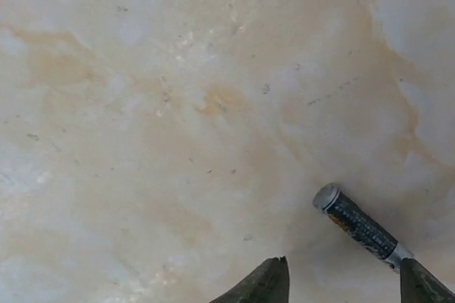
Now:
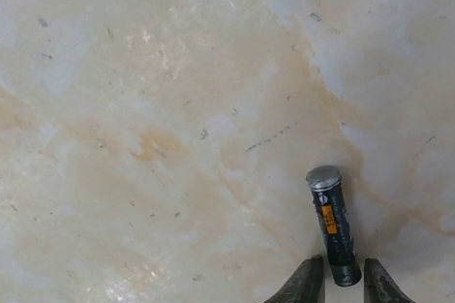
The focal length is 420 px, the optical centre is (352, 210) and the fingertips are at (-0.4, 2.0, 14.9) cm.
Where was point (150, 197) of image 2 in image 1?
[209, 153]
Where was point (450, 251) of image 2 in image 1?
out of view
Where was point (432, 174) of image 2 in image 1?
out of view
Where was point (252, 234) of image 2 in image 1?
[304, 193]
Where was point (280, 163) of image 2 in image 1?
[337, 119]
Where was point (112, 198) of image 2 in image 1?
[172, 154]
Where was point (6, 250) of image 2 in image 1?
[66, 206]
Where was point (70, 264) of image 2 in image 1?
[125, 222]
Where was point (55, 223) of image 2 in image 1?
[115, 179]
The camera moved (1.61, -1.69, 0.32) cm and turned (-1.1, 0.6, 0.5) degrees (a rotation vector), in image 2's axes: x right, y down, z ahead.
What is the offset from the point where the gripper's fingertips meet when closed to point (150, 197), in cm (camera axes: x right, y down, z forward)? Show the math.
Same point in image 1: (209, 153)
Lens distortion: small
Without the rotation = (209, 153) rotated by (1.1, -0.6, -0.5) degrees = (203, 146)
Shift in x = 203 - 150 = 53 px
Pixels from centre = 203 - 352 = -149 px
Depth = (focal length × move right - pixels from centre × move ahead) / shift = (420 × 1.61 - (-149) × 0.32) / 53 = (676.2 - (-47.68)) / 53 = 723.88 / 53 = 13.7 cm
Right of the camera = (x - centre x) × depth / focal length = (150 - 352) × 13.7 / 420 = -6.6 cm
Down from the camera = (y - centre y) × depth / focal length = (197 - 210) × 13.7 / 420 = -0.4 cm
Offset = (right, down, depth) - fingertips = (-6.6, -0.4, 13.7) - (-0.4, 2.0, 14.9) = (-6.2, -2.4, -1.2) cm
Would closing now pinch that exact spot? no
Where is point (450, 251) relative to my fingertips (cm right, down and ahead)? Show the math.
Same point in image 1: out of view, so can't triangulate
Depth ≈ 15.0 cm
Right of the camera = (x - centre x) × depth / focal length = (450 - 352) × 15.0 / 420 = 3.5 cm
Down from the camera = (y - centre y) × depth / focal length = (251 - 210) × 15.0 / 420 = 1.5 cm
Offset = (right, down, depth) - fingertips = (3.5, 1.5, 15.0) - (-0.4, 2.0, 14.9) = (3.9, -0.5, 0.1) cm
Would closing now pinch that exact spot? maybe
